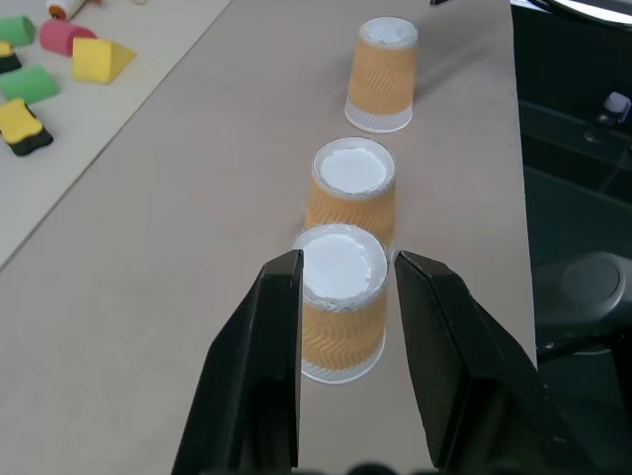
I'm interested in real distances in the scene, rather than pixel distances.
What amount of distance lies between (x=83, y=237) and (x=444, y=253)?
28.2 centimetres

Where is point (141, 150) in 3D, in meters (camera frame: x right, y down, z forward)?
(-0.165, -0.083, 0.370)

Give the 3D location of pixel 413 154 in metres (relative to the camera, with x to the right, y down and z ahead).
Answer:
(0.090, -0.077, 0.363)

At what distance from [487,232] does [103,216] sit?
311 millimetres

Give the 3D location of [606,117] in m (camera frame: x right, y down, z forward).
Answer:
(0.719, -0.298, 0.962)

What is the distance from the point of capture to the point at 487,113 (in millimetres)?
398

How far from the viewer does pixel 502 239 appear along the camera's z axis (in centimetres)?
30.4

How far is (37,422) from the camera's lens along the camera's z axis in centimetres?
22.8

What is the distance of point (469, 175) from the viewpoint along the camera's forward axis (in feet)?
1.136

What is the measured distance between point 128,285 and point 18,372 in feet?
0.270

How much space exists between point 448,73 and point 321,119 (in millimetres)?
167

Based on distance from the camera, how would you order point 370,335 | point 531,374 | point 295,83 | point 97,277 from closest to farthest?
point 531,374 < point 370,335 < point 97,277 < point 295,83

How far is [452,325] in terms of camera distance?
0.068m

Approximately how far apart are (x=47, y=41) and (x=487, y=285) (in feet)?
1.814

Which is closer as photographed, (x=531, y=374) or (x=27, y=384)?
(x=531, y=374)

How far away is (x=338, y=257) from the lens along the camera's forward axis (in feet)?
0.635

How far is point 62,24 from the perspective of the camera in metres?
0.469

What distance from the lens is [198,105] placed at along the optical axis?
0.410m

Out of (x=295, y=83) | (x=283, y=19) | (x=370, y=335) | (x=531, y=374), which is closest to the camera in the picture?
(x=531, y=374)

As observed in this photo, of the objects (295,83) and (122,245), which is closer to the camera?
(122,245)

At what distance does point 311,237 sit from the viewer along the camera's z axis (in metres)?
0.200

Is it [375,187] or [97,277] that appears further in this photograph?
[97,277]

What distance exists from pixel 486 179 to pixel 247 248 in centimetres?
21.4
